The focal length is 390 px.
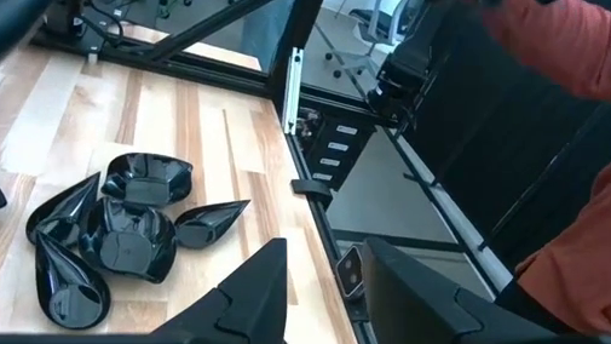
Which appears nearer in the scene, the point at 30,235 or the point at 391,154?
the point at 30,235

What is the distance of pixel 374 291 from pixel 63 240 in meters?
0.33

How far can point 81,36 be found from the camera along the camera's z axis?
0.61 metres

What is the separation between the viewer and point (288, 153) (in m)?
0.62

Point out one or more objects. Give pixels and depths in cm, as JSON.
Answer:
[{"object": "office chair", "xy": [376, 23], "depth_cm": 334.9}]

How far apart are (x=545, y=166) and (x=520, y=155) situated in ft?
0.48

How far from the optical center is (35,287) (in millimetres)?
305

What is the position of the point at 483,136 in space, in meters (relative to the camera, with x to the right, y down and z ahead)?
(1.034, -0.206, 2.325)

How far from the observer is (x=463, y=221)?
232.2 centimetres

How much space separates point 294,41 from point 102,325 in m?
0.53

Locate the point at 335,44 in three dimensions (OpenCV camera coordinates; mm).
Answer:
(269, -1150, 3605)

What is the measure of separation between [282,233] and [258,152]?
0.17 m

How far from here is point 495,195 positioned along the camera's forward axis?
7.201 feet

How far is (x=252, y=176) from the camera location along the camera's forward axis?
1.746 feet

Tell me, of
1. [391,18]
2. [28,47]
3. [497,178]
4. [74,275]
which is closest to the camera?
[74,275]

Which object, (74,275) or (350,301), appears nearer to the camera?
(74,275)

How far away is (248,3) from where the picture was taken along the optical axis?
619 mm

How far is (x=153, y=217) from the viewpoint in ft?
1.22
